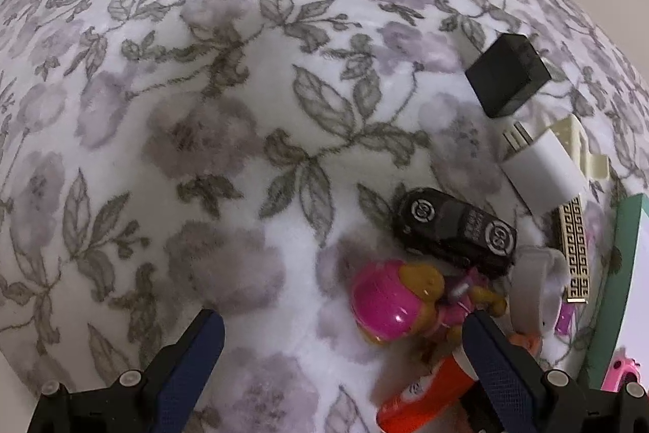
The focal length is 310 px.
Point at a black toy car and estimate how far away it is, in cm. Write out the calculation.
Position in the image: (455, 231)
Endpoints: (443, 260), (465, 201)
Apparent span = sqrt((465 - 443)^2 + (260 - 201)^2) = 63 px
Real span ≈ 3.3 cm
Distance from the camera = focal length * real span / apparent span = 310 * 3.3 / 63 = 16.2 cm
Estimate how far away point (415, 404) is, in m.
0.13
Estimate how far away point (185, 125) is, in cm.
16.0
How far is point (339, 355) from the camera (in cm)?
15.2
